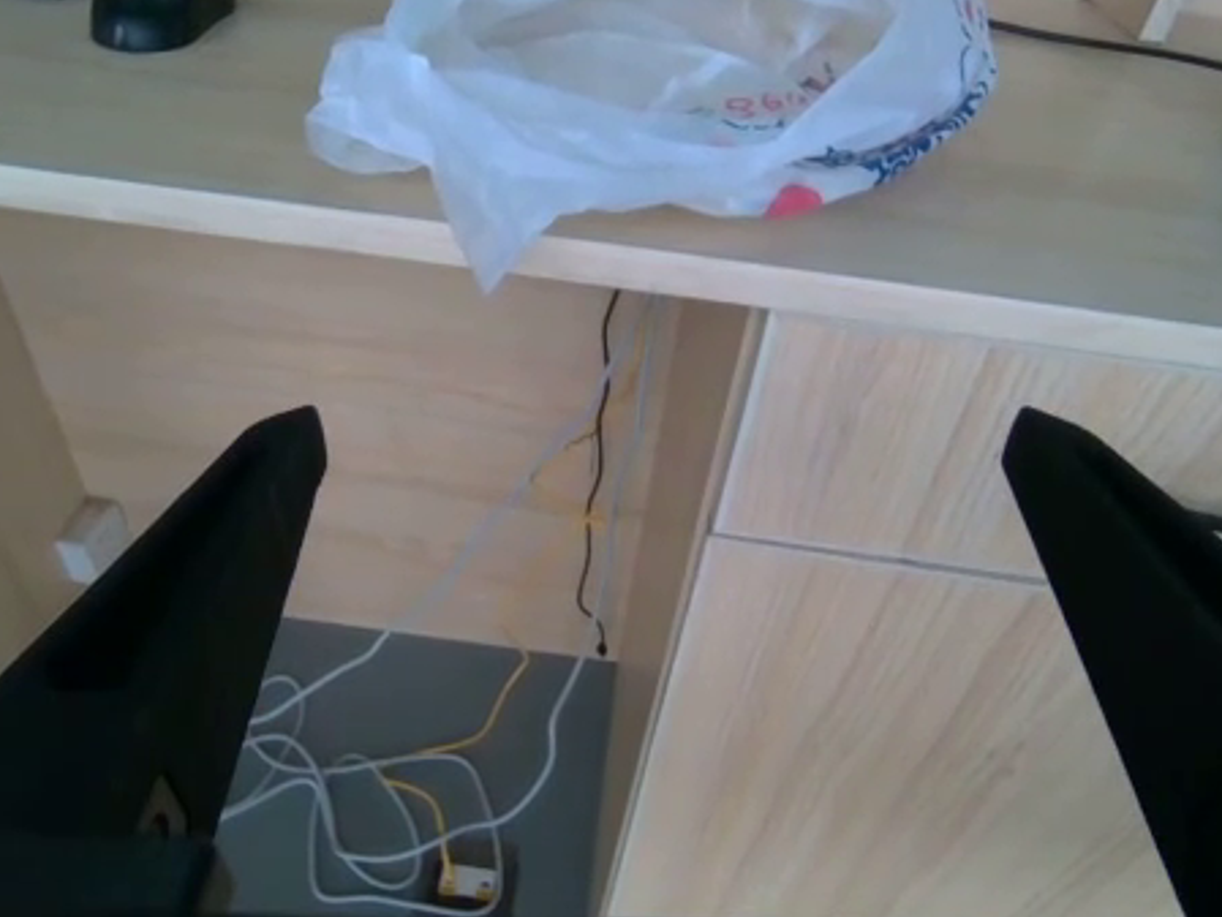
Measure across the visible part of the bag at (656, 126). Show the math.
Actual span ≈ 28.3 cm
Edges: (308, 126), (962, 126)
Span in pixels = 962 − 308 = 654 px
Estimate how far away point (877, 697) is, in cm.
53.4
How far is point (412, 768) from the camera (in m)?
1.19
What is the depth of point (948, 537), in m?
0.44
